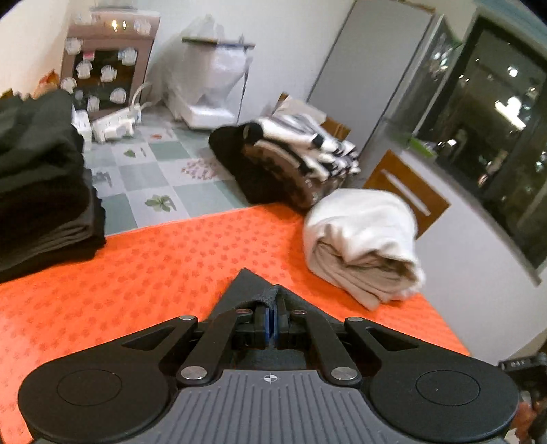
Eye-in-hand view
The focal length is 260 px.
What depth would a depth sensor at the camera report for the rolled cream garment, in metres? Reply in plain English. Not visible? Then just say 'can't see it'.
That's 0.370m.

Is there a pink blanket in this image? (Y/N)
N.

Give a pixel on an orange mat, and its distance along the optical axis in metres. Not visible? Then just say 'can't see it'.
x=143, y=273, 0.331m

